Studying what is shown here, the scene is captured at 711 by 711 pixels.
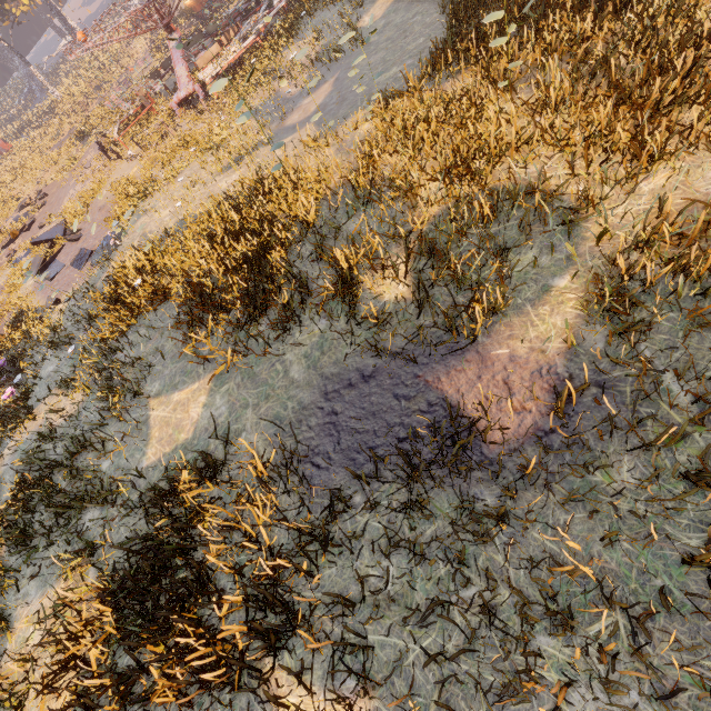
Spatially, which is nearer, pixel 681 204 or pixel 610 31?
pixel 681 204

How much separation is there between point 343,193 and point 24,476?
7.87 meters

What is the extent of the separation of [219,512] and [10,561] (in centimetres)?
421

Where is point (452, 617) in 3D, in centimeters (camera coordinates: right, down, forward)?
(80, 216, 294)

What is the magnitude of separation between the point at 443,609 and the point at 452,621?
0.73ft

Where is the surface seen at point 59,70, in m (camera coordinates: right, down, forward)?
(-56.48, -54.36, 67.81)

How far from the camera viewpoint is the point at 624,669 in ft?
7.87

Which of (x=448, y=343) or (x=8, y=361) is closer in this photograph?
(x=448, y=343)

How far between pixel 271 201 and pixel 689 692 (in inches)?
332

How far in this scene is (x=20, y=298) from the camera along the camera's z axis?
1491 cm

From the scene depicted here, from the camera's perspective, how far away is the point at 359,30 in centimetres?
1145

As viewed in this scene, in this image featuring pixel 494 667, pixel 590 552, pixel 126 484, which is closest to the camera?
pixel 494 667

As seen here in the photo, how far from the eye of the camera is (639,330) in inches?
138

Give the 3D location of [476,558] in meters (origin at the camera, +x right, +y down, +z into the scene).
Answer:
(1.01, 1.69, 2.96)

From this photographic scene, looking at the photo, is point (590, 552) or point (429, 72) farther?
point (429, 72)

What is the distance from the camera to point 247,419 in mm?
4984

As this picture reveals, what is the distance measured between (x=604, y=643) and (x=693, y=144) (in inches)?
199

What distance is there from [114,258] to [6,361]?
210 inches

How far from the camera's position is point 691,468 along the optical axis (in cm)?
280

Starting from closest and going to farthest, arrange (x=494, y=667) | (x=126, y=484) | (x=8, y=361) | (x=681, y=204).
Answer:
(x=494, y=667) → (x=681, y=204) → (x=126, y=484) → (x=8, y=361)

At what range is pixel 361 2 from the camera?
11.7 meters

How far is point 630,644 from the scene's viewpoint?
7.79ft

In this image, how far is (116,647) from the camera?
409 centimetres
